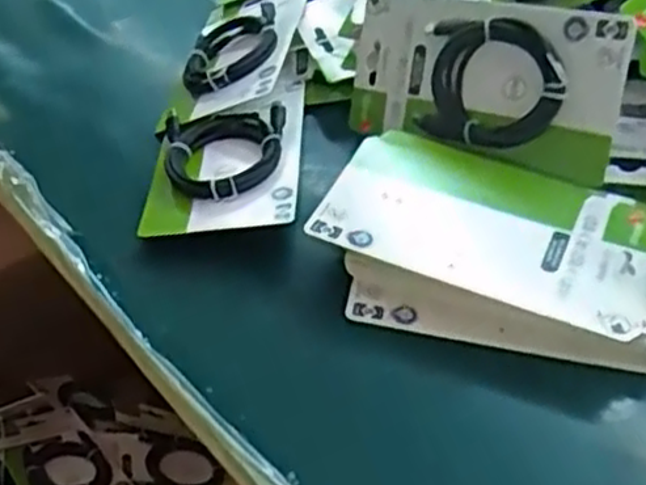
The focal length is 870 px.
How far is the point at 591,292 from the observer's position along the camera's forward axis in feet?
1.603

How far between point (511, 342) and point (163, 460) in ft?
1.668

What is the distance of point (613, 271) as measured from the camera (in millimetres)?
502

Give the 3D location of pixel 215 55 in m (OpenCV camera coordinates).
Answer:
(-0.085, -0.149, 0.680)

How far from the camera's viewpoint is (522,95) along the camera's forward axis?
55.9 centimetres

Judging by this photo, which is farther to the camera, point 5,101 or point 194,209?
point 5,101

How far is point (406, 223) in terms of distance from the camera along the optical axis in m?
0.518

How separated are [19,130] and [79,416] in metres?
0.400

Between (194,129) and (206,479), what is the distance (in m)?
0.425

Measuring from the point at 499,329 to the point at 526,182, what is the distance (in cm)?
10.8

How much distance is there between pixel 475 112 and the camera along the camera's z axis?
0.581 metres

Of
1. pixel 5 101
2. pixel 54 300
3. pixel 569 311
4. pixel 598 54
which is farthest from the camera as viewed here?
pixel 54 300

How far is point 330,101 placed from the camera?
2.178 ft

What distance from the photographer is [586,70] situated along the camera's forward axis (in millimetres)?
535

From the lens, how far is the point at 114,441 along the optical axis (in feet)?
2.970

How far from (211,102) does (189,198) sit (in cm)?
9.7

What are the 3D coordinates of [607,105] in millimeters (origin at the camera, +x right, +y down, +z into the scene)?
(166, -81, 538)

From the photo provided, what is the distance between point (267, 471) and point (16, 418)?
0.553 meters

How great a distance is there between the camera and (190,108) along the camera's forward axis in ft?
2.062

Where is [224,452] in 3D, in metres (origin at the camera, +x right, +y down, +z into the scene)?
(-0.050, 0.106, 0.438)

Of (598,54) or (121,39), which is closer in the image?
(598,54)

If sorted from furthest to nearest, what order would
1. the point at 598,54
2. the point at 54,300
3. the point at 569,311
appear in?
the point at 54,300, the point at 598,54, the point at 569,311

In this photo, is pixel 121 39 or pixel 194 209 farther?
pixel 121 39
